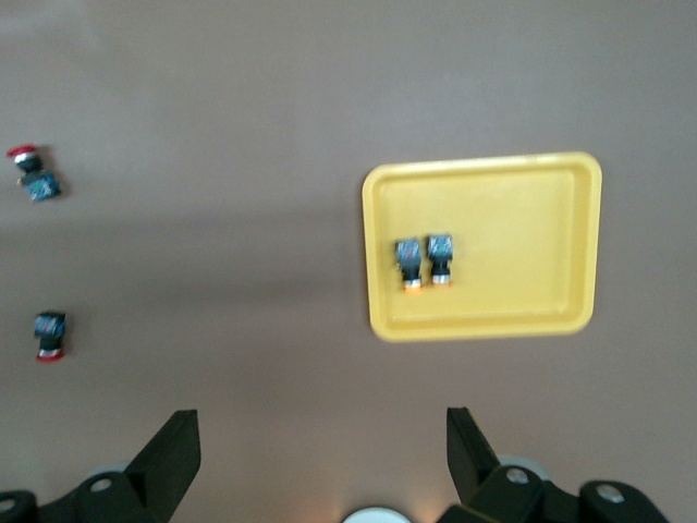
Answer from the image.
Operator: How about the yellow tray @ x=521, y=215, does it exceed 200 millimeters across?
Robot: yes
